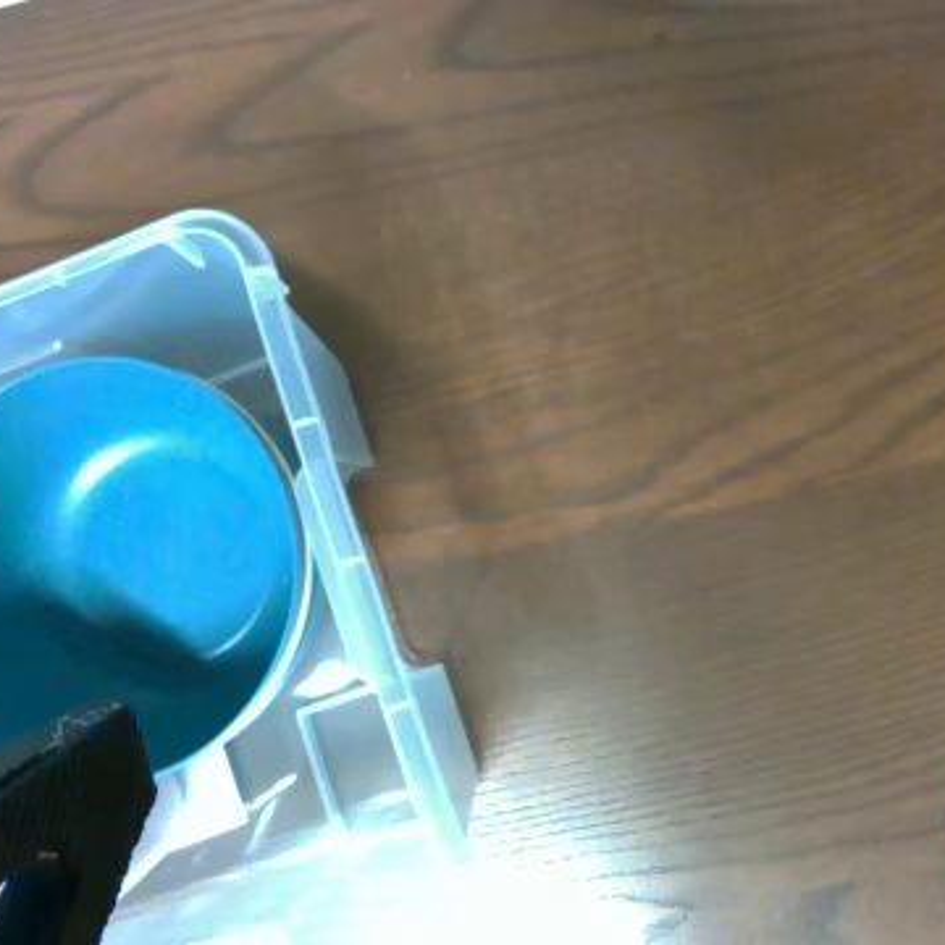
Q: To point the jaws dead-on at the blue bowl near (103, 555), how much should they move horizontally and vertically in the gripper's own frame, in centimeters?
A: You'd move 20.6 centimeters left and 13.0 centimeters down.
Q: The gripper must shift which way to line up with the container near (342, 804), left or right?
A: Going by the photo, left.
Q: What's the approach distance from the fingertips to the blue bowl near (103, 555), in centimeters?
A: About 27.0 centimeters along the axis.
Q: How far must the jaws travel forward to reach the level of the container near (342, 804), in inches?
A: About 9.2 inches.
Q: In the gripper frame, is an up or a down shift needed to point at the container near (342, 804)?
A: Move down.
